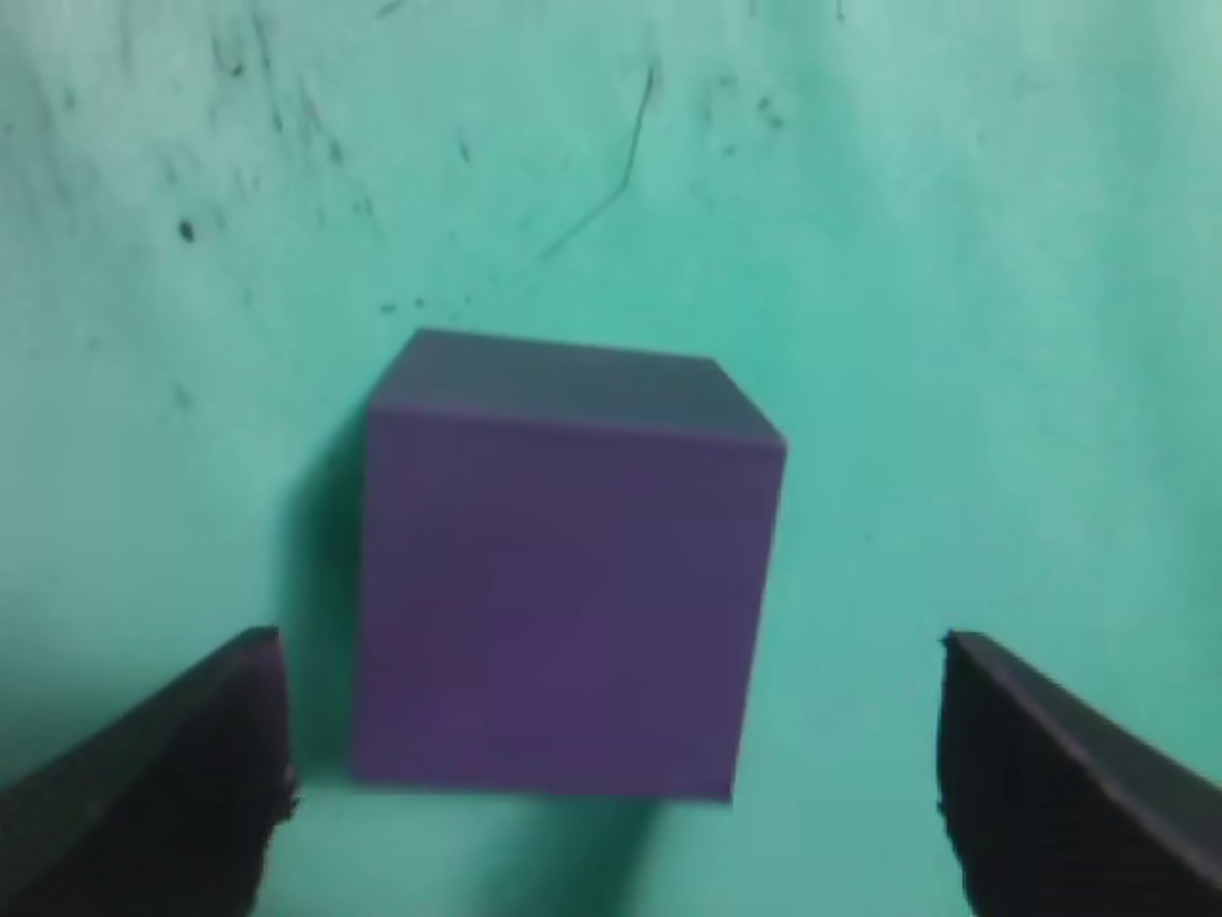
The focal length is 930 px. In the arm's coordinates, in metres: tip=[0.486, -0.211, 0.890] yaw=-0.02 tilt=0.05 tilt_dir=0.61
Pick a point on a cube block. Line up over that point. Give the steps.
Cube block: at (554, 604)
Going straight down, the gripper lands at: (604, 603)
Gap right in the image ≈ -0.006 m
Gap up in the image ≈ 0.000 m
Image right, in the arm's axes = (cos(yaw), sin(yaw)) = (cos(-0.02), sin(-0.02)) = (1.000, -0.020)
Image up, in the arm's axes = (-sin(yaw), cos(yaw)) = (0.020, 1.000)
Move = gap right × image right + gap up × image up = -0.006 × (1.000, -0.020) + 0.000 × (0.020, 1.000) = (-0.006, 0.000) m
Target = tip + move = (0.486, -0.211) + (-0.006, 0.000) = (0.480, -0.211) m
Distance to move = √((-0.006)² + 0.000²) = 0.006 m
Already lined up (within 0.02 m)? 0.006 < 0.02, so yes
